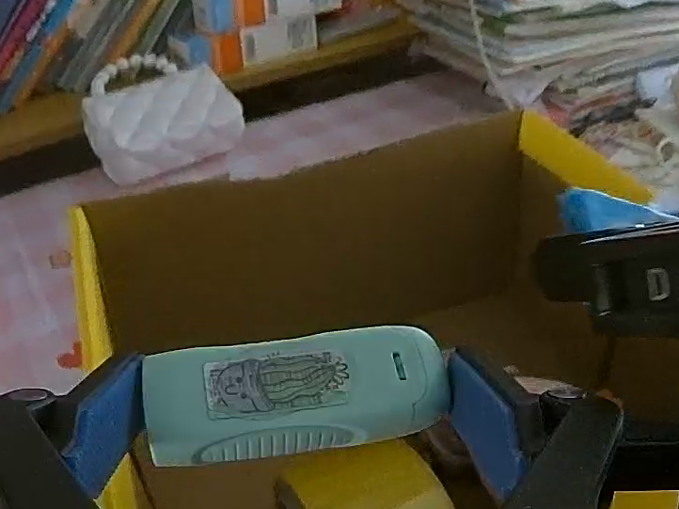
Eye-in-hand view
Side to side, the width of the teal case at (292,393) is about 2 centimetres.
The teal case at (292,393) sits 13 centimetres from the camera.
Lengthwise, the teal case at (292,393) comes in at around 6 centimetres.
